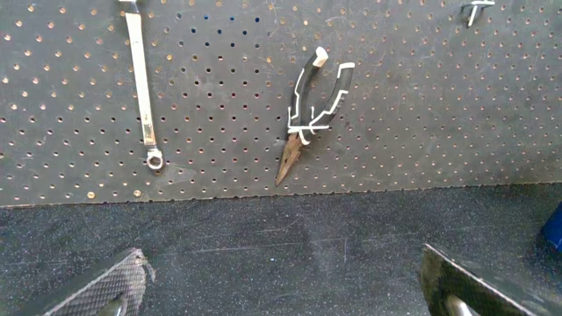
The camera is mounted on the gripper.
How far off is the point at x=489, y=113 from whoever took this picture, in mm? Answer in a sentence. The distance from the camera to the point at x=489, y=113 is 373 mm.
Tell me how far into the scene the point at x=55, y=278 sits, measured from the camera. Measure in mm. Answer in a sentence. Along the camera's viewing axis, the point at x=55, y=278 is 251 mm out.
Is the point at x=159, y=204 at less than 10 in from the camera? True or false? False.
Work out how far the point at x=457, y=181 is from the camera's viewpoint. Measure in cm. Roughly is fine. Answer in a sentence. The distance from the camera to the point at x=457, y=181 is 41 cm.
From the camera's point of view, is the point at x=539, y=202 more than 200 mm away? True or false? True.
